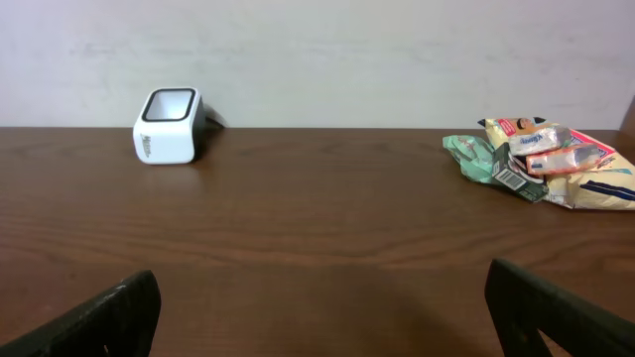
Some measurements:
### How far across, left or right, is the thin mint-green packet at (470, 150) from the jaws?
Right by 22.4 cm

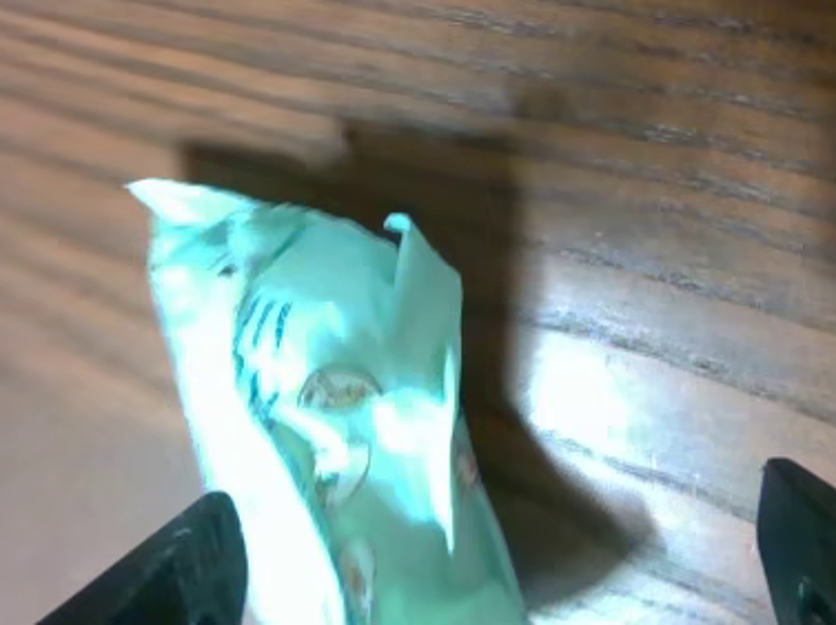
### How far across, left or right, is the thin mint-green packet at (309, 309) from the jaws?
Left by 2.6 cm

